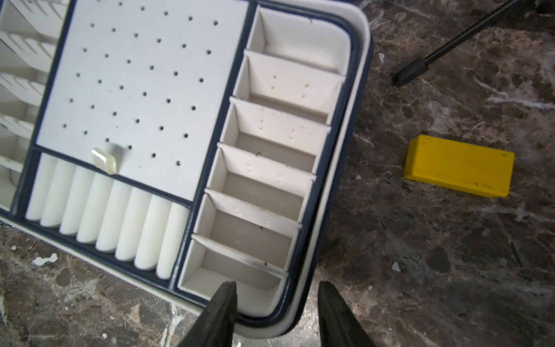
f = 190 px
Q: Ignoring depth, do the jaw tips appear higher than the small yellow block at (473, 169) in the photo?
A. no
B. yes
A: A
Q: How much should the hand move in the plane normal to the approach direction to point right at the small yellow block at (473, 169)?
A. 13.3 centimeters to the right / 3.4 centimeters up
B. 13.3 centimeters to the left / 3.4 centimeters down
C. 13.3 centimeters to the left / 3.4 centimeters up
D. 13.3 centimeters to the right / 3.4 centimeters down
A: A
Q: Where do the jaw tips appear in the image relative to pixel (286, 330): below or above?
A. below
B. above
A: B
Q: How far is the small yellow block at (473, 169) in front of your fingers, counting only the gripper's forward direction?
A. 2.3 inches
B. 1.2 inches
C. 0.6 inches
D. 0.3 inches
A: A
